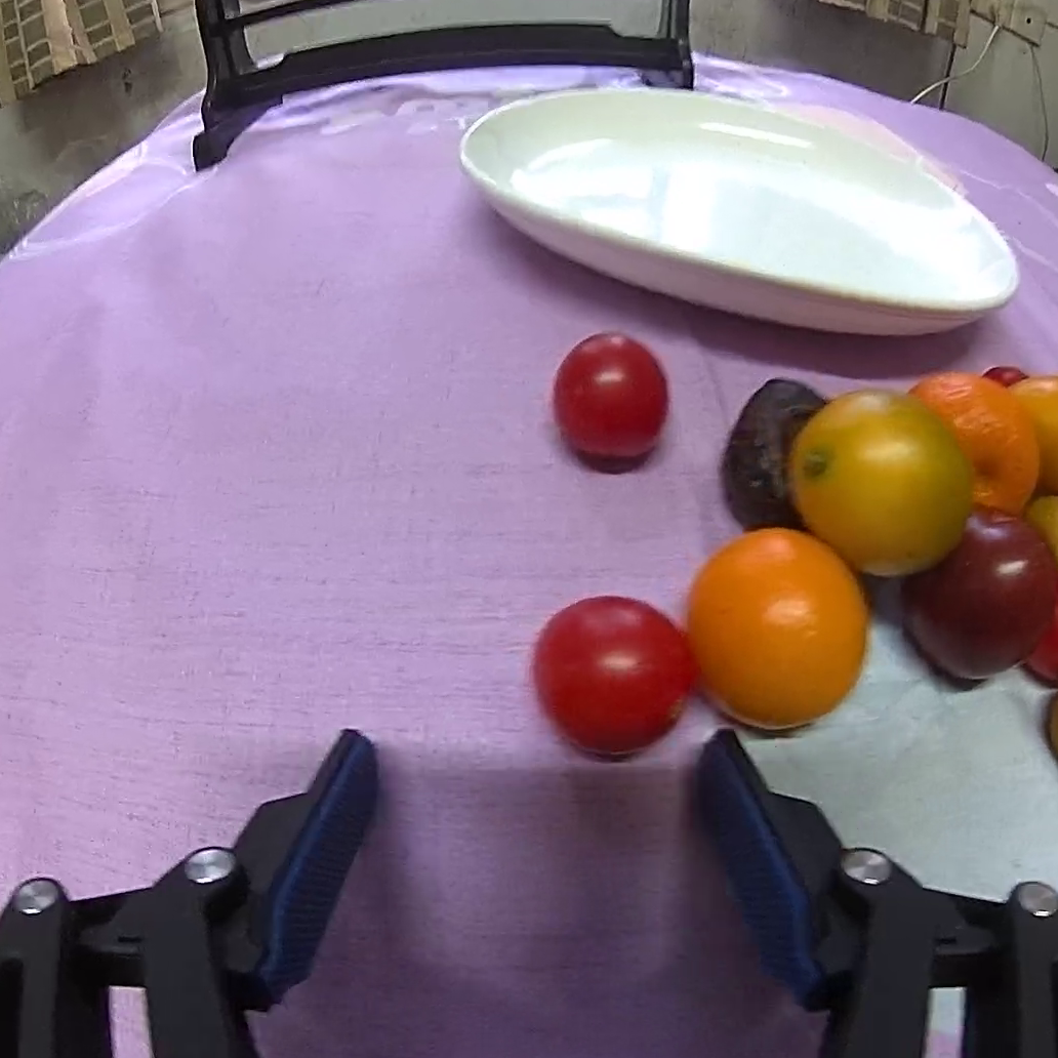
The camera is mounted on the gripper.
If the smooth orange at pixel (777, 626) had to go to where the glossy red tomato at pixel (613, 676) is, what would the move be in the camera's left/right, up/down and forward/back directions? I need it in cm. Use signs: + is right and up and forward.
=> [-3.0, -0.8, 0.0]
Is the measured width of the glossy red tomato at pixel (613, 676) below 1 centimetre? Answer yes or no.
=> No
